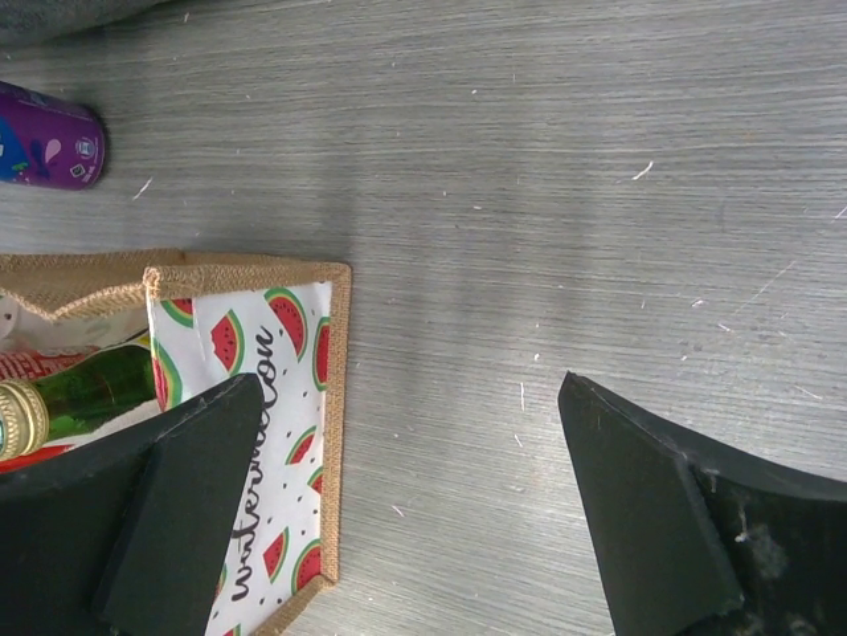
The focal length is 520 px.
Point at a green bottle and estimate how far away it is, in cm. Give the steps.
Pixel: (69, 403)
Opposite edges: (64, 369), (84, 432)
Apparent span = sqrt((84 - 64)**2 + (432 - 369)**2) = 66 px
True span ~ 2.7 cm
Distance = focal length * true span / apparent span = 520 * 2.7 / 66 = 21.3 cm
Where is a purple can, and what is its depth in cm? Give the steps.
Pixel: (50, 138)
Opposite edges: (43, 186), (55, 98)
Apparent span = sqrt((55 - 43)**2 + (186 - 98)**2) = 89 px
True span ~ 6.1 cm
Distance = focal length * true span / apparent span = 520 * 6.1 / 89 = 35.6 cm
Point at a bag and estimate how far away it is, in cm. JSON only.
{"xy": [271, 579], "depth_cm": 30.2}
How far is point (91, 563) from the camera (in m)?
0.07
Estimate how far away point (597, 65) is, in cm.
26.6
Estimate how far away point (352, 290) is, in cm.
33.2
